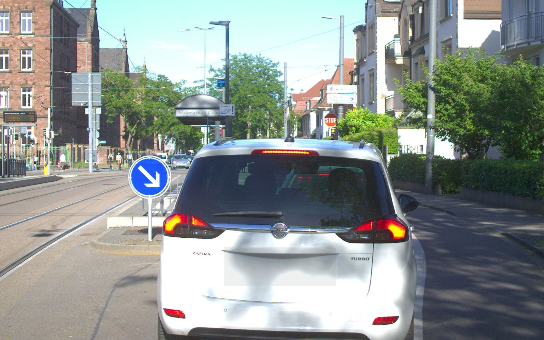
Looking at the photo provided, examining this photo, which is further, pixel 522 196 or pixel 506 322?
pixel 522 196

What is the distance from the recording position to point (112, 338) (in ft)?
26.1

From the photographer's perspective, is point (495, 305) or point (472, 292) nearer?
point (495, 305)

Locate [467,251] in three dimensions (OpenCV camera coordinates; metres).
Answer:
(3.22, 1.37, 15.81)

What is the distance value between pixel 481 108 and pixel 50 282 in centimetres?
2162

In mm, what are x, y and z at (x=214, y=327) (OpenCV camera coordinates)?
(-357, 1032, 6252)

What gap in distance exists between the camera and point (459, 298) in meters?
10.8

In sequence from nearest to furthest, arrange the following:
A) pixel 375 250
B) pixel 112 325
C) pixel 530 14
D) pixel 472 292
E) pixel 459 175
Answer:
pixel 375 250, pixel 112 325, pixel 472 292, pixel 459 175, pixel 530 14

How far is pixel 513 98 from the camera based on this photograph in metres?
29.0

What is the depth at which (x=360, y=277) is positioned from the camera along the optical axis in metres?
6.26

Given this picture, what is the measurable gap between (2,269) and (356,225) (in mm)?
7693

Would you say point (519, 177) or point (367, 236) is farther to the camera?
point (519, 177)

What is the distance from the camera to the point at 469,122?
3464 cm

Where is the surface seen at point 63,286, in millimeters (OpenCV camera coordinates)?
(-2363, 1364, 11085)

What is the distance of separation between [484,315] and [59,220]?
555 inches

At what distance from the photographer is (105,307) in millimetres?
9687

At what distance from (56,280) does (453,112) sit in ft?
82.2

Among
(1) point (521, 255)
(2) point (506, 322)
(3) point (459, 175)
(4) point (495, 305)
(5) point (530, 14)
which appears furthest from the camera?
(5) point (530, 14)

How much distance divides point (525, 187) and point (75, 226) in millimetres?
11927

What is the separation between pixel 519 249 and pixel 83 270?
7.66m

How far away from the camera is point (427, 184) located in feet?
122

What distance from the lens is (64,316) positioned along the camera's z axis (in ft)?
29.7

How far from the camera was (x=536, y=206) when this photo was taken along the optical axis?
80.9 ft
